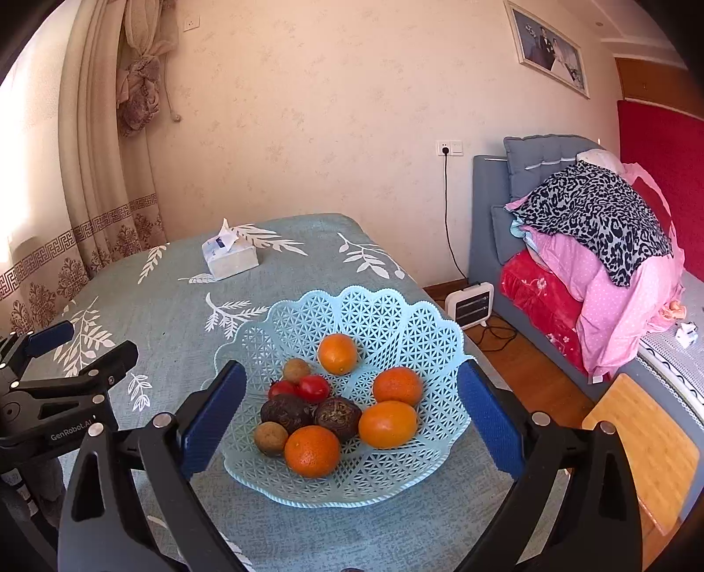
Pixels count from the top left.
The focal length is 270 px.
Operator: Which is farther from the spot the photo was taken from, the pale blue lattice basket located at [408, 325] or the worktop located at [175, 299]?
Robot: worktop
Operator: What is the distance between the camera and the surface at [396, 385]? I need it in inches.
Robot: 7.7
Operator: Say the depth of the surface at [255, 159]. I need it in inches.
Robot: 43.1
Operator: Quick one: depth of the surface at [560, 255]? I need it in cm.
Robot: 94.6
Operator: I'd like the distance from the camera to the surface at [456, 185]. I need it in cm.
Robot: 138.5
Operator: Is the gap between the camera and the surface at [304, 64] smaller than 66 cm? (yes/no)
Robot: no
